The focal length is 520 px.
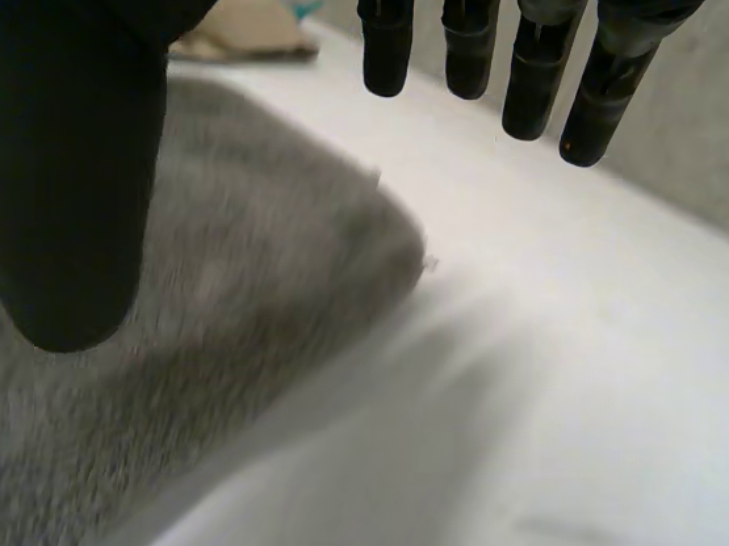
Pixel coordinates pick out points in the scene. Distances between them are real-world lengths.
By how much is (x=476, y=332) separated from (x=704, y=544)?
0.12 meters

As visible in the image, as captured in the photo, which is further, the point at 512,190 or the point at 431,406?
the point at 512,190

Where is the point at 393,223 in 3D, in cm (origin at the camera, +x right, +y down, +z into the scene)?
(1.7, -2.9, 30.8)

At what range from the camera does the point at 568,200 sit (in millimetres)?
465

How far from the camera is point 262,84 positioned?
0.46 metres

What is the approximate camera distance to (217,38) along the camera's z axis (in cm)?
46.3

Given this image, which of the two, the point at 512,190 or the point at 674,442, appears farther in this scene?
the point at 512,190

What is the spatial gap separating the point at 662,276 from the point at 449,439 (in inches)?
11.06

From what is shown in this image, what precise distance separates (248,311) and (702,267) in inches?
16.04

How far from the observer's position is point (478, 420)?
20.8 centimetres

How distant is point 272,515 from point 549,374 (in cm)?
15.2

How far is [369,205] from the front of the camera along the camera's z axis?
1.031 feet

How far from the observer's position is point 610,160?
1.995ft

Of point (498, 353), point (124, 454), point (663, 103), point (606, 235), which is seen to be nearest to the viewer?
point (124, 454)

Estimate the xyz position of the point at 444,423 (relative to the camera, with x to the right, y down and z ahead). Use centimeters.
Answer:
(3.1, 5.9, 20.1)

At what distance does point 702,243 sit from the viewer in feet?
1.63

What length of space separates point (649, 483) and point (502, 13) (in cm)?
59.4

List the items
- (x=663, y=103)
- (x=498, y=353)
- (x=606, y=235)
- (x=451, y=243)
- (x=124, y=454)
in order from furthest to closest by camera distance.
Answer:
1. (x=663, y=103)
2. (x=606, y=235)
3. (x=451, y=243)
4. (x=498, y=353)
5. (x=124, y=454)

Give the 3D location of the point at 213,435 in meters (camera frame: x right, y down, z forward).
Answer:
(-0.049, 0.053, 0.166)

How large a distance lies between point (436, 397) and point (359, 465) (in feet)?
0.17

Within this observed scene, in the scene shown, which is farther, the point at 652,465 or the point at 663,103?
the point at 663,103

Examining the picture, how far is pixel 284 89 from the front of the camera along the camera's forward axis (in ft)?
1.53

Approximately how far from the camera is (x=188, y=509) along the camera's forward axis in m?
0.15
